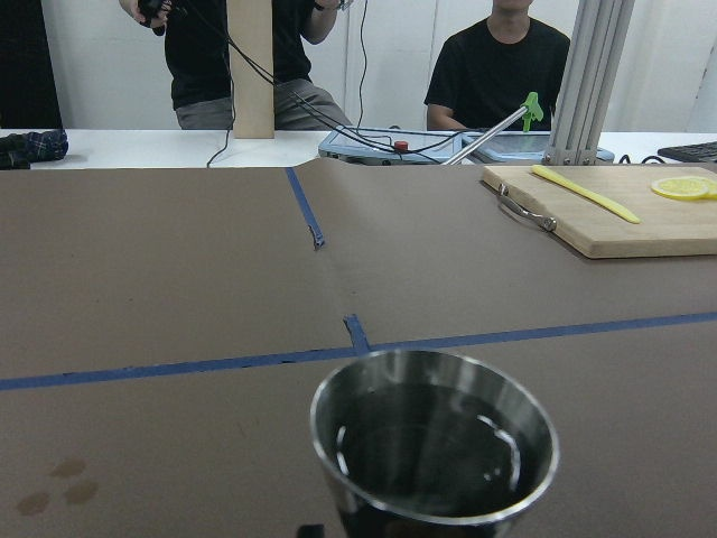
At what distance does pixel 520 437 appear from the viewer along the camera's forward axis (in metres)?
0.17

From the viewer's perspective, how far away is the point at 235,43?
1.13m

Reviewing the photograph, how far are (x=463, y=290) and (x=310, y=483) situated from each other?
21.1cm

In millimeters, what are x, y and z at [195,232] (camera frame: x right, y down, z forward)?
(-147, -35, 468)

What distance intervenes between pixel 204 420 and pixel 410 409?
12.6cm

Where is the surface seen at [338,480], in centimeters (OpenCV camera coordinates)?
(-0.6, 5.8, 14.4)

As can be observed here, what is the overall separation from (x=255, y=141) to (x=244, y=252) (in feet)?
2.73

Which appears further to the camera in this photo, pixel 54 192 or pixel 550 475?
pixel 54 192

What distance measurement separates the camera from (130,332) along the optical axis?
12.89 inches

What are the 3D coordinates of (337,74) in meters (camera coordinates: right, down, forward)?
(-0.101, -0.934, 2.465)

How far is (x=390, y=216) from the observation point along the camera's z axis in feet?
1.73

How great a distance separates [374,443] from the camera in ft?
0.60

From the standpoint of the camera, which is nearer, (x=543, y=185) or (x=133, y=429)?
(x=133, y=429)

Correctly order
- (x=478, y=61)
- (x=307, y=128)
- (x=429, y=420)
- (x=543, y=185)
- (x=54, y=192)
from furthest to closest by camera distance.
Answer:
(x=478, y=61) > (x=307, y=128) > (x=543, y=185) > (x=54, y=192) > (x=429, y=420)

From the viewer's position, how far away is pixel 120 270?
397mm

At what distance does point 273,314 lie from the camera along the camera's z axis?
1.161 ft

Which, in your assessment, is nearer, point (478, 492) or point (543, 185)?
point (478, 492)

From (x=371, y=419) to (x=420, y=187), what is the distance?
1.534 ft

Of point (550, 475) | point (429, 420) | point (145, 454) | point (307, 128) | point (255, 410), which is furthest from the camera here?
point (307, 128)

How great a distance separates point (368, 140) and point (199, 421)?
3.077 feet

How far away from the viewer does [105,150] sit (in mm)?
1070

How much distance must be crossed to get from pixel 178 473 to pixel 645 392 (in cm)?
25.6

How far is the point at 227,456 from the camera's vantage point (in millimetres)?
243
